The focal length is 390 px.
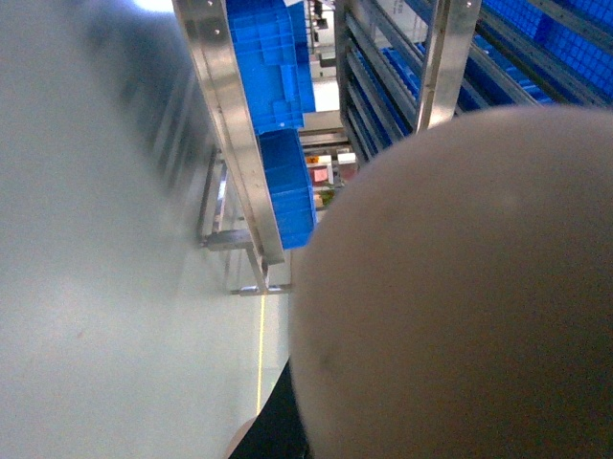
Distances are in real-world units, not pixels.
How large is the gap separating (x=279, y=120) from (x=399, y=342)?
1.110 metres

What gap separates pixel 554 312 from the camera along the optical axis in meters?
0.062

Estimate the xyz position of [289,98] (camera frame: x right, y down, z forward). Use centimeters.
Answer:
(-7.2, -38.8, 105.0)

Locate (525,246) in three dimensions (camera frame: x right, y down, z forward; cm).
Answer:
(3.5, 0.1, 6.4)

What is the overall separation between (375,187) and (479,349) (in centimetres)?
3.7

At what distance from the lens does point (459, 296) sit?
6.6 cm

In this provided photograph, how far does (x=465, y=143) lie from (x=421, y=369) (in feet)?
0.146

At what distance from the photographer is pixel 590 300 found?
62 mm

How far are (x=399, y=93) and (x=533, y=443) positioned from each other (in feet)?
4.329

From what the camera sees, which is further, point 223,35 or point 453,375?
point 223,35

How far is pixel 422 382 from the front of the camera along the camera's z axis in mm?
67

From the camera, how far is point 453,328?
0.215ft

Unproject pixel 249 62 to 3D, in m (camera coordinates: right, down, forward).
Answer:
(-0.167, -0.450, 0.966)

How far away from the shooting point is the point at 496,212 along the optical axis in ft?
0.222

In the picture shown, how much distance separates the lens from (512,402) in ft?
0.207

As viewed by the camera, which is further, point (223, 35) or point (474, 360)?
point (223, 35)

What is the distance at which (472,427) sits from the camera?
65 millimetres

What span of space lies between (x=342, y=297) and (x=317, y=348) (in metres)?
0.012

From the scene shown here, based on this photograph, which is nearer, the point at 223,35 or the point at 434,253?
the point at 434,253

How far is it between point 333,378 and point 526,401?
34mm

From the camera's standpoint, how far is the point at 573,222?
6.4cm
